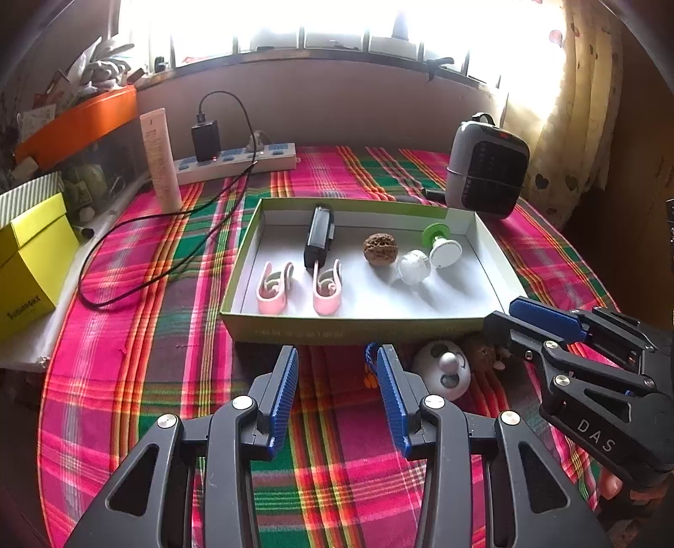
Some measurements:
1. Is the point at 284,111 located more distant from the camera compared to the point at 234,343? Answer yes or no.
yes
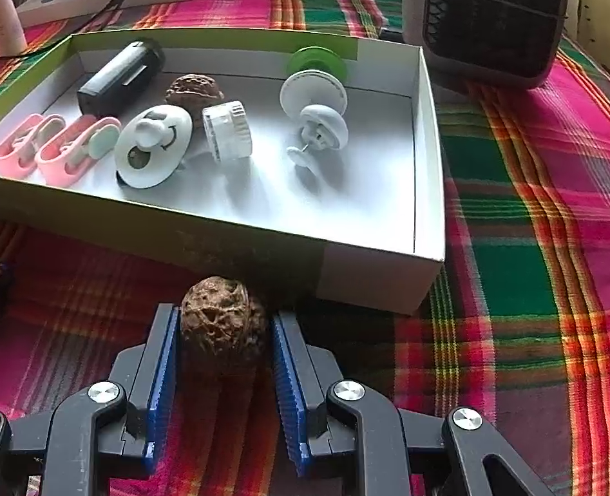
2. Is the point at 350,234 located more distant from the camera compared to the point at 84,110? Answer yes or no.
no
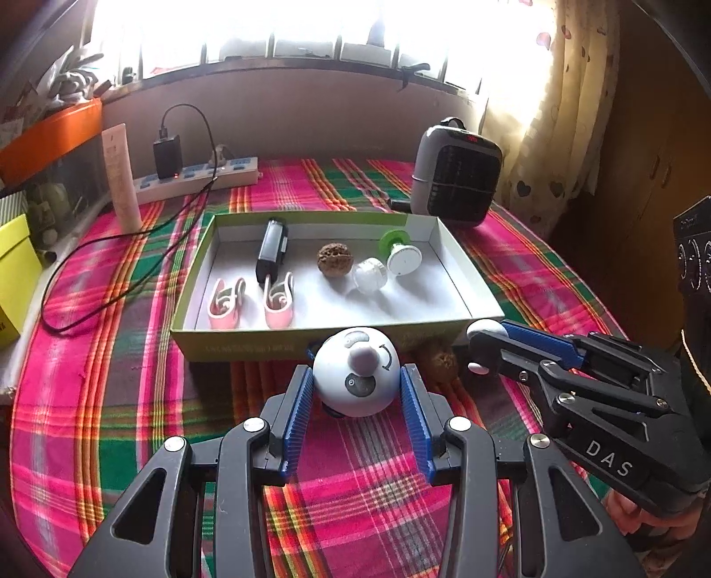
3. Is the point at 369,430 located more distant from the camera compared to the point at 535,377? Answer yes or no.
yes
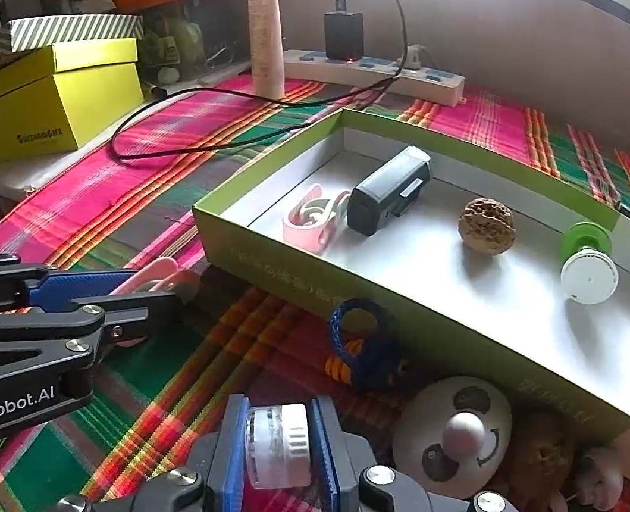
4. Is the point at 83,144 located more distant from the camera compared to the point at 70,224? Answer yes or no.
yes
